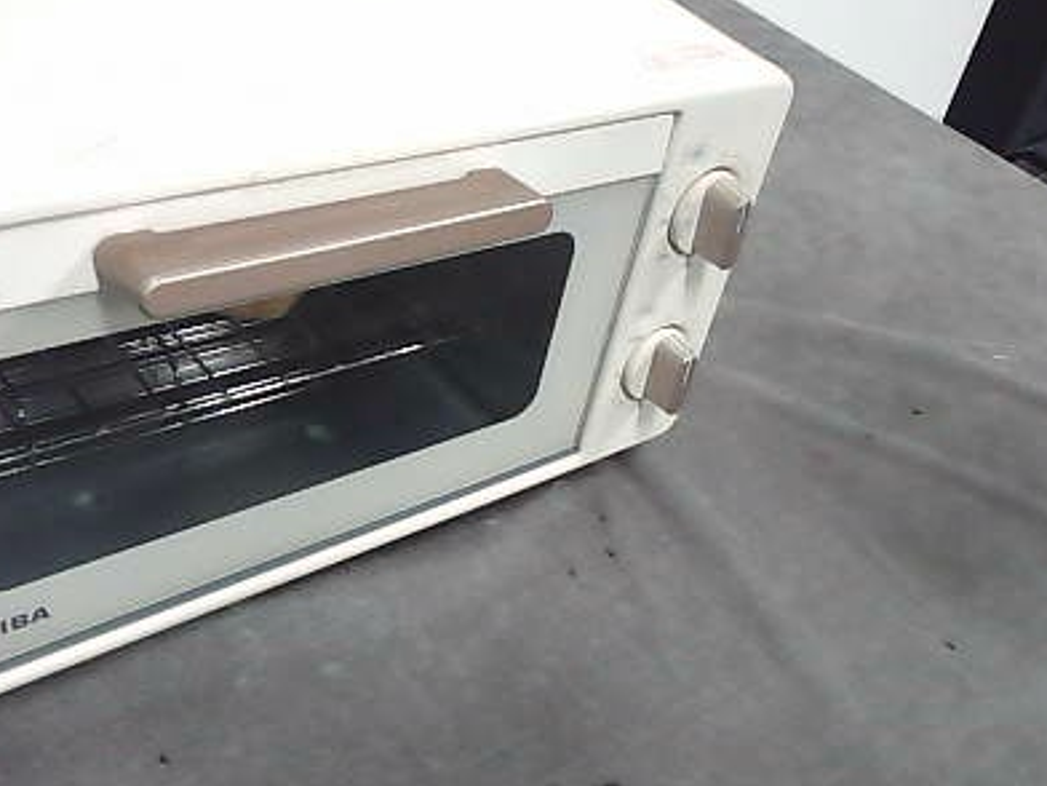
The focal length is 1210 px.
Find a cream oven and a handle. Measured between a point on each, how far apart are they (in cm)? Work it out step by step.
Cream oven: pixel (188, 244), depth ≈ 32.0 cm
Handle: pixel (260, 257), depth ≈ 32.1 cm
Difference across the image ≈ 1.9 cm
Depth difference = 32.1 − 32.0 = 0.1 cm
Straight-line distance = √(difference across the image² + depth difference²) = √(1.9² + 0.1²) = 1.9 cm
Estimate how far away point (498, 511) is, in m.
0.56
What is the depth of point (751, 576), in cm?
56.8
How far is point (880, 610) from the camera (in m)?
0.57
